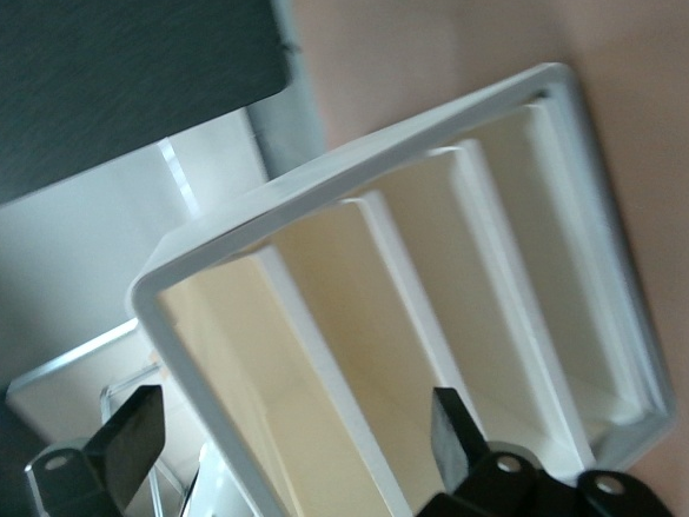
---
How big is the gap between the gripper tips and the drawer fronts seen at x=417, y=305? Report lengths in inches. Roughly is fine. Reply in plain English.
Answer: Distance is 5 inches.
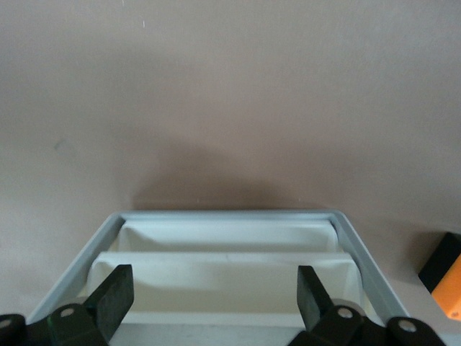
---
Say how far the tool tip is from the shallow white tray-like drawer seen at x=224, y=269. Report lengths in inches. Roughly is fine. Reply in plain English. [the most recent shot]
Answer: Looks like 4 inches.
